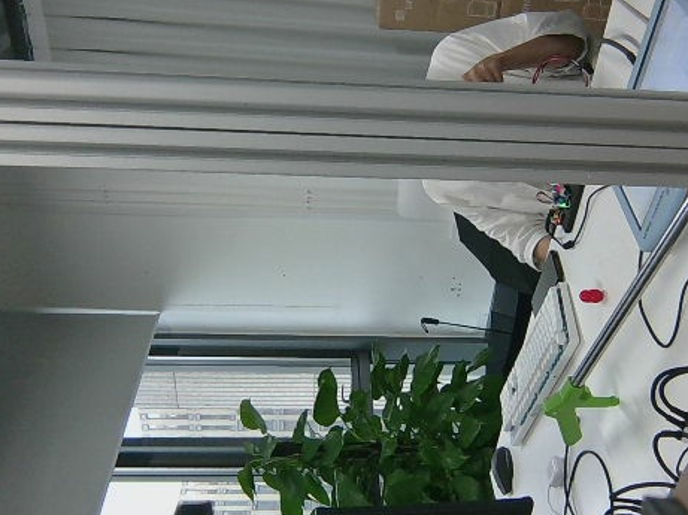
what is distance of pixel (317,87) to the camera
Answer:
Pixel (317,87) sits about 440 millimetres away.
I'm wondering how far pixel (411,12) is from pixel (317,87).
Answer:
Around 2527 millimetres, point to point.
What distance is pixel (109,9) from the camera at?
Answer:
Roughly 3313 millimetres.
